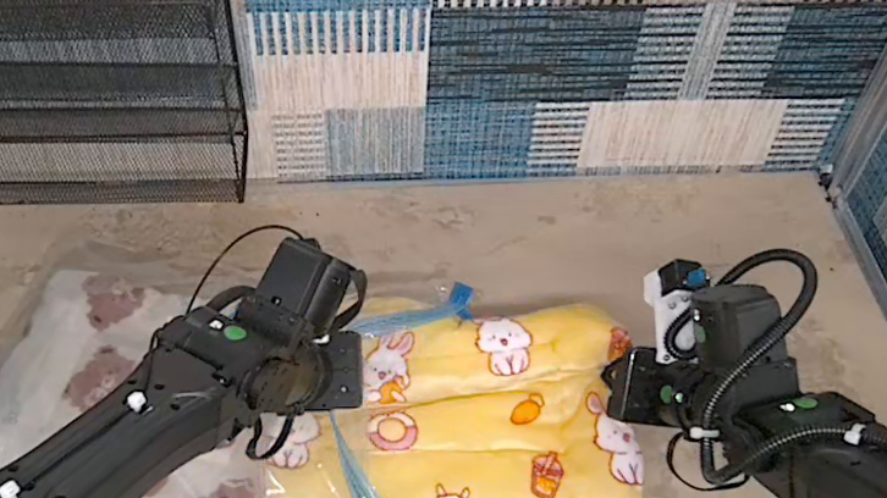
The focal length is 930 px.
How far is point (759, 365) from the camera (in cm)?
69.0
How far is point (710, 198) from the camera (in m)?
1.219
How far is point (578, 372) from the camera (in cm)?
90.4
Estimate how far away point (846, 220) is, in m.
1.243
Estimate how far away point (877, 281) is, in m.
1.184
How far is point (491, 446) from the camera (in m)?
0.897
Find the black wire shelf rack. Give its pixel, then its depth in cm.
(70, 67), 113.2 cm
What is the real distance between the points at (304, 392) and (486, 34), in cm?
57.1
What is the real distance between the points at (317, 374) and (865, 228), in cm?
86.2
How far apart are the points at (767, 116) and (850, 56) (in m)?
0.117
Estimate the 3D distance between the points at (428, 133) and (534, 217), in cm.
17.6
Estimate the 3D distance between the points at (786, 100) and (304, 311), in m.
0.805
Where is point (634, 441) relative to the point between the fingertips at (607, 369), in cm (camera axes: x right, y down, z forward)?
1.8, 6.6, -2.9
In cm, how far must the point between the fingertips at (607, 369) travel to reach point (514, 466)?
13.3
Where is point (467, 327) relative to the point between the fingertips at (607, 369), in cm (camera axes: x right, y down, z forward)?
-13.5, -3.9, 2.7
